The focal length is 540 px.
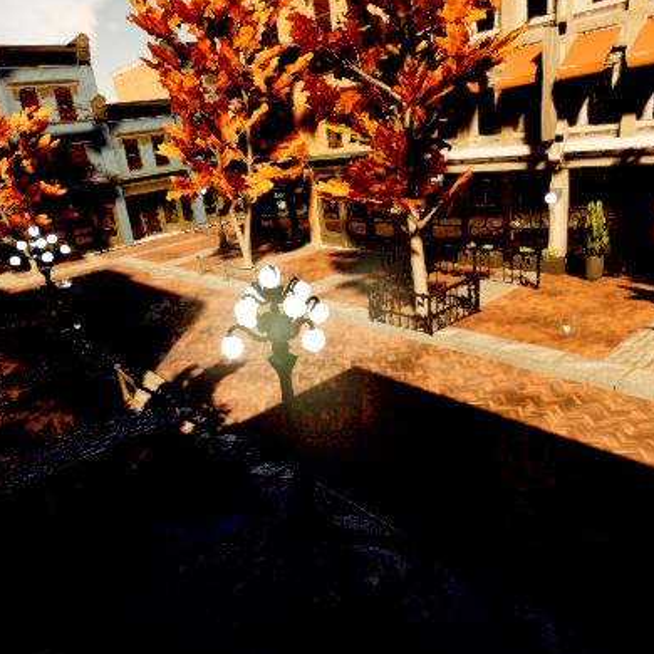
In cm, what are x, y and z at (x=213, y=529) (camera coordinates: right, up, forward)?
(-162, -286, 749)

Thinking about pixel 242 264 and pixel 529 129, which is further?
pixel 242 264

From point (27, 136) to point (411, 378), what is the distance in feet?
82.0

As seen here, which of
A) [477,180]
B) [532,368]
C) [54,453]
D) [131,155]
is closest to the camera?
[54,453]

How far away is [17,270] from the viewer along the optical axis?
93.5 feet

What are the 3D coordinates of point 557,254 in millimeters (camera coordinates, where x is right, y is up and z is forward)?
(7053, 2259, 17177)

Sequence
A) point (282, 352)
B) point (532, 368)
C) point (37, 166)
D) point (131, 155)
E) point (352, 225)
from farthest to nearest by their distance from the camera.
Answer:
point (131, 155)
point (37, 166)
point (352, 225)
point (532, 368)
point (282, 352)

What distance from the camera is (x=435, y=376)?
11514mm

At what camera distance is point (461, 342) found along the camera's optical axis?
1263 centimetres

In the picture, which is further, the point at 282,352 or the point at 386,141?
the point at 386,141

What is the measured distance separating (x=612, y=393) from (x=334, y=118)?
826 cm

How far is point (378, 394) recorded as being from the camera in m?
11.0

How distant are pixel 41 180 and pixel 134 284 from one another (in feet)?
33.9

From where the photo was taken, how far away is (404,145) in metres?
11.9

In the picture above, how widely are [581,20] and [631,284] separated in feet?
23.5

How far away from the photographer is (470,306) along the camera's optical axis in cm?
1455

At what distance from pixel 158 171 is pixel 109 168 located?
2985 millimetres

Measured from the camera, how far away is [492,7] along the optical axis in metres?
11.3

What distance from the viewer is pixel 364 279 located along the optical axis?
18.8m

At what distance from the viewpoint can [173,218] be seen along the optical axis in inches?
1343

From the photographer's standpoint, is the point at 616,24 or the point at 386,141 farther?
the point at 616,24

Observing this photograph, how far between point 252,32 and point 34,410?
1411 centimetres

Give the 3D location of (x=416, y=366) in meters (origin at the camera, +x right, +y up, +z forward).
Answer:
(1.95, -0.87, 12.07)
